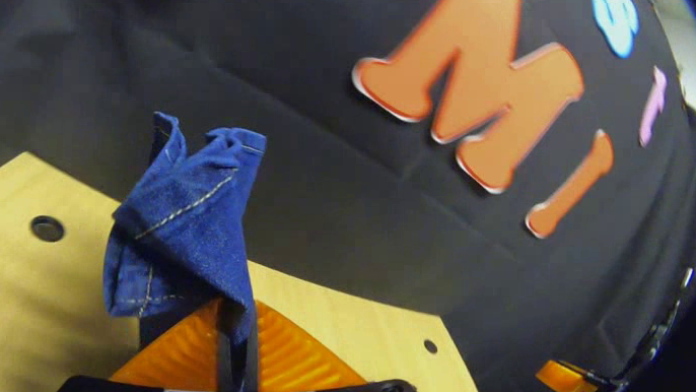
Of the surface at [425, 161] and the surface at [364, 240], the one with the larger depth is the surface at [364, 240].
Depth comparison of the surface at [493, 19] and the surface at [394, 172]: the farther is the surface at [394, 172].
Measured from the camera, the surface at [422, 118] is 47.8 centimeters away.
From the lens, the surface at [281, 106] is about 43.5 centimeters away.
